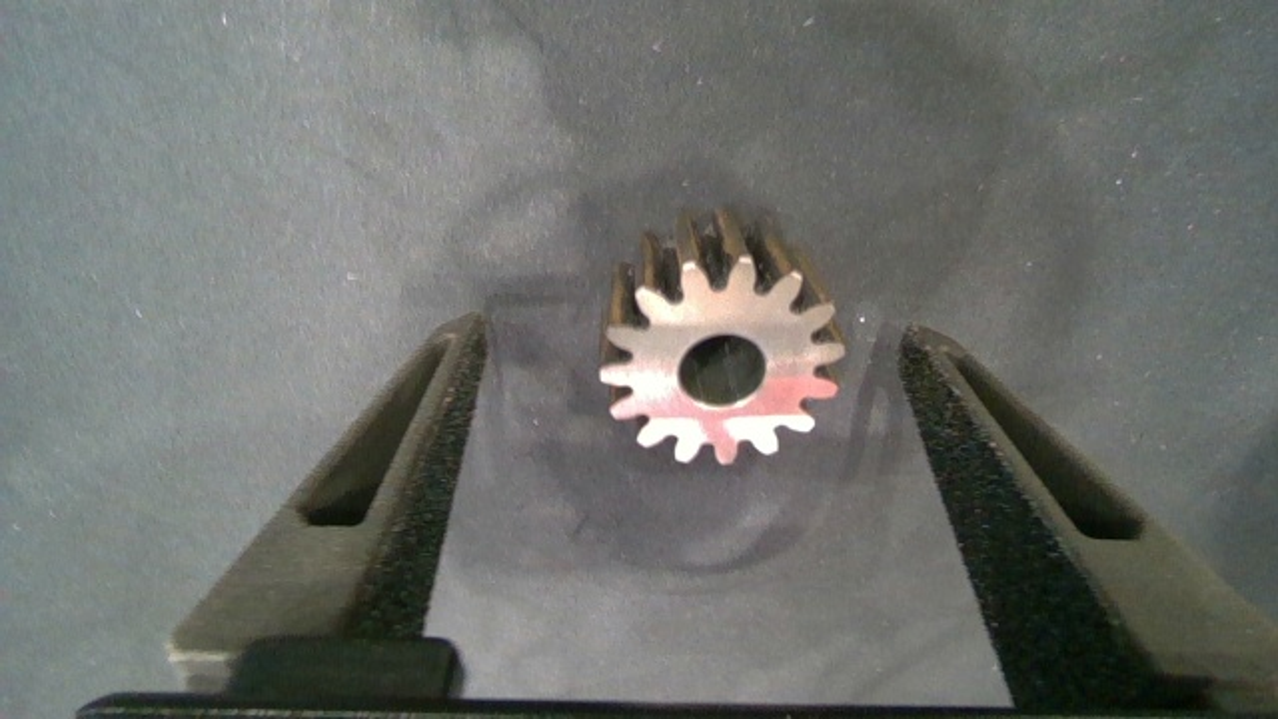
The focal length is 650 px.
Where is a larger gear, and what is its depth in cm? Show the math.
Position in the image: (721, 330)
Endpoints: (608, 319), (838, 360)
Size in pixels = sqrt((838 - 608)**2 + (360 - 319)**2) = 234 px
Actual size ~ 4.1 cm
Depth = focal length * actual size / size in pixels = 650 * 4.1 / 234 = 11.4 cm
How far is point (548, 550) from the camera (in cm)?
17.4
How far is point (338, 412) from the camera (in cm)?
14.8
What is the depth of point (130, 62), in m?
0.108
